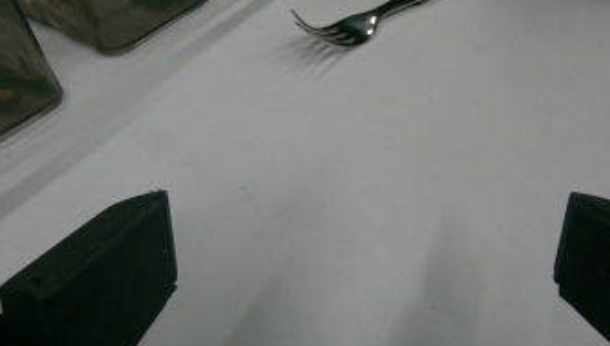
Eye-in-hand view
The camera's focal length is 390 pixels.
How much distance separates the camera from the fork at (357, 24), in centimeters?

22.9 centimeters

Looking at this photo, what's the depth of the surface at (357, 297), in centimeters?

13.1 centimeters

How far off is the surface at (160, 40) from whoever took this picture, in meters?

0.214 meters

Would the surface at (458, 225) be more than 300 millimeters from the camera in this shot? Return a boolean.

false

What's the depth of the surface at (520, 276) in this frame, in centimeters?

13.9 centimeters

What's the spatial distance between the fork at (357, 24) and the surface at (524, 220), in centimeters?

14.2 centimeters

